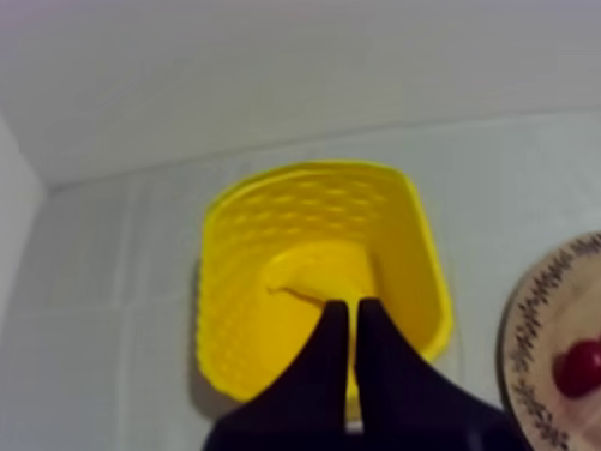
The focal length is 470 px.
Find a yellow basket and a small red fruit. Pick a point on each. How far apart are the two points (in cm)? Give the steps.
Yellow basket: at (316, 229), depth: about 50.0 cm
Small red fruit: at (584, 372), depth: about 36.6 cm
Difference in the image plane: about 28.0 cm
Depth difference = 50.0 - 36.6 = 13.4 cm
Distance = sqrt(difference in the image plane^2 + depth difference^2) = sqrt(28.0^2 + 13.4^2) = 31.0 cm
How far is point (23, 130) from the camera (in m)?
0.541
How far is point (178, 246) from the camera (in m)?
0.539
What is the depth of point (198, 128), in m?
0.599
